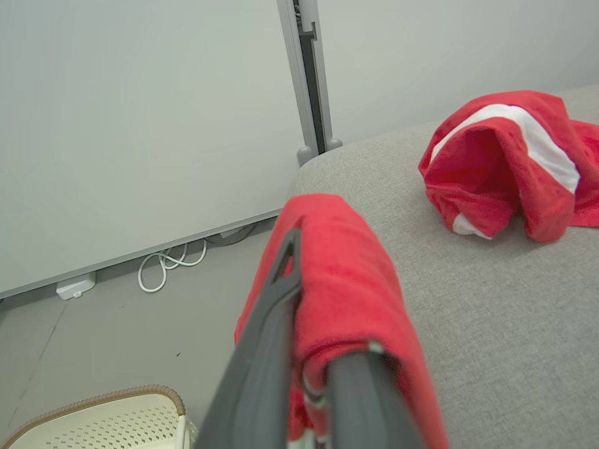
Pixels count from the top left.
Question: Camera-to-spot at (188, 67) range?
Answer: 0.604 m

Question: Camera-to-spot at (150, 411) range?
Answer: 0.463 m

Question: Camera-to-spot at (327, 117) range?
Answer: 0.734 m

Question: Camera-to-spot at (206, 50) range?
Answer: 0.594 m

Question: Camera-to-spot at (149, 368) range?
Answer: 0.643 m

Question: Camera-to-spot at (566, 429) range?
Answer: 0.158 m

